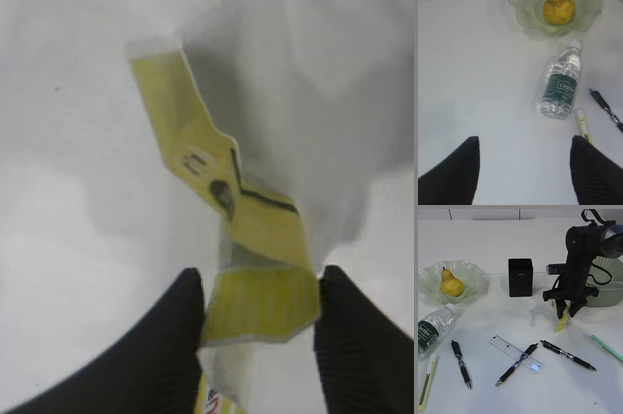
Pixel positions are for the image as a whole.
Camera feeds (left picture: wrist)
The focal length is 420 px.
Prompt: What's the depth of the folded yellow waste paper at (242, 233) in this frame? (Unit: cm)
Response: 11.5

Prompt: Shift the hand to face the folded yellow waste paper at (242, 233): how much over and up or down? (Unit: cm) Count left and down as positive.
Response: 0.4, -1.5

